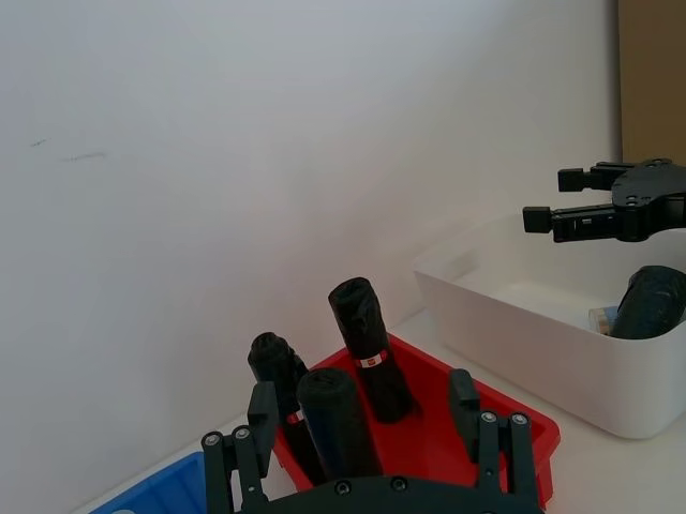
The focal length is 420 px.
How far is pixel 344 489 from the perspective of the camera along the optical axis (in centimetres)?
11.8

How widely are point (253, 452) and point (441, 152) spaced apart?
0.555 m

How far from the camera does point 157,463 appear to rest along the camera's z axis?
1.622ft

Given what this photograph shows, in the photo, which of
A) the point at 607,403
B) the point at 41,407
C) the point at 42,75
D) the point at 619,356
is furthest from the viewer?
the point at 41,407

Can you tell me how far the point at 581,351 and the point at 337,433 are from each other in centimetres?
21.6

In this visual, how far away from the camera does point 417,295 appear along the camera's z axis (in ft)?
2.132

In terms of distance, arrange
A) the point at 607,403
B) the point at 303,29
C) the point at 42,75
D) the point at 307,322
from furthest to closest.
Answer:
1. the point at 307,322
2. the point at 303,29
3. the point at 42,75
4. the point at 607,403

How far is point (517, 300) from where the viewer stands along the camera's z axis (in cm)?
59.5

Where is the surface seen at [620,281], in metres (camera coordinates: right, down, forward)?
(0.327, 0.035, 0.497)

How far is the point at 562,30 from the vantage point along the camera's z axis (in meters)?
0.709

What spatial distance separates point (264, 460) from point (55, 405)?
39.9 cm

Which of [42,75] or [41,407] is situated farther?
[41,407]

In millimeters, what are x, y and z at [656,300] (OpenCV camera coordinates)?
(287, 45, 386)

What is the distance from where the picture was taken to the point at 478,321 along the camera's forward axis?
0.453m

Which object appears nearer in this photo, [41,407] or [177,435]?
[41,407]

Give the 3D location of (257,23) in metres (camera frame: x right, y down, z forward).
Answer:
(-0.098, -0.257, 0.472)

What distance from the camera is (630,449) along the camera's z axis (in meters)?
0.354

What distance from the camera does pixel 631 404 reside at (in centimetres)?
33.6

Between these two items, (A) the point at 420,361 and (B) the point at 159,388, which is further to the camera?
(B) the point at 159,388

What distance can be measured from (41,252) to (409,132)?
1.515ft

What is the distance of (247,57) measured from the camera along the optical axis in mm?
472

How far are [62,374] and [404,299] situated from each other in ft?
1.435

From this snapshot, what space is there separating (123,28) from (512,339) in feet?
1.613
